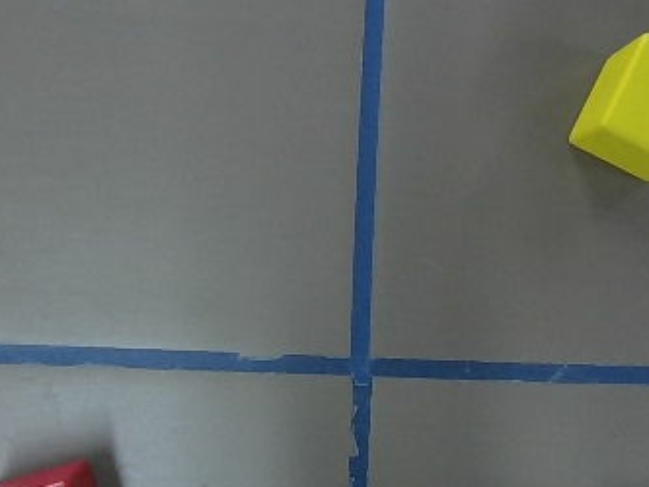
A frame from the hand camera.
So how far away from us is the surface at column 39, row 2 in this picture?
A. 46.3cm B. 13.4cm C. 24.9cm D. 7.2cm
A.
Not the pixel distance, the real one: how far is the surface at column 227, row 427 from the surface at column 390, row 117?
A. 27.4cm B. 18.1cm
B.
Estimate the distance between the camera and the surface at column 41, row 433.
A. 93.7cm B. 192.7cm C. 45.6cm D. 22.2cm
C.
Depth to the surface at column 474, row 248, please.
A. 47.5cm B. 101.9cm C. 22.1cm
A.
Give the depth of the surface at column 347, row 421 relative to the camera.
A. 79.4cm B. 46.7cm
B.
